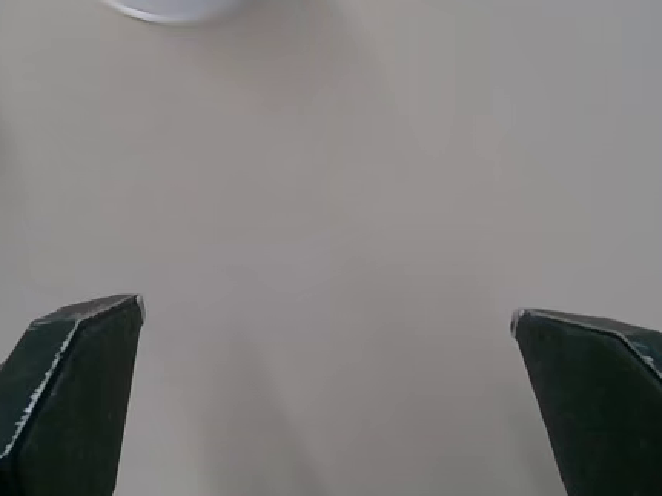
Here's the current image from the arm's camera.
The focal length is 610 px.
Give me the depth of the point at (295, 484). Use inches.
Answer:
~5.9 in
How far back from the lens is the point at (556, 343), in inches?
Answer:
~3.5 in
Which one is more in the foreground, the point at (182, 26) or the point at (648, 430)?
Answer:
the point at (648, 430)
The point at (129, 364) closer than 8 in to the lens?
Answer:
yes
please estimate depth for the point at (280, 424)
Use inches.
Answer:
~6.1 in
Checking: how far is the point at (295, 484) from the point at (129, 364), in inches?
Answer:
~2.9 in
